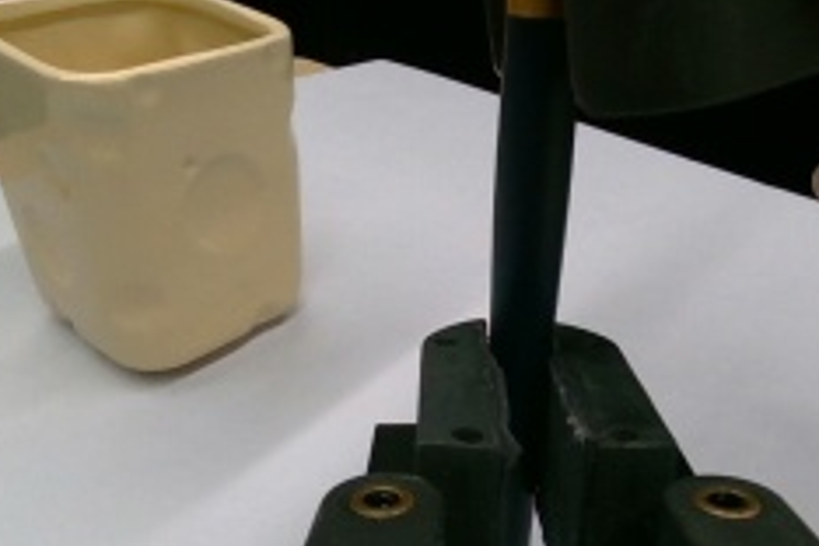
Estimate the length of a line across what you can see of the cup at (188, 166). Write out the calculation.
Actual span: about 9.7 cm
Edges: (4, 198), (294, 149)
Span in the image = sqrt((294 - 4)^2 + (198 - 149)^2) = 294 px
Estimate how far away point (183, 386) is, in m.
0.273
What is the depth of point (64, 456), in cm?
24.4
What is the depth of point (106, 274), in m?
0.240
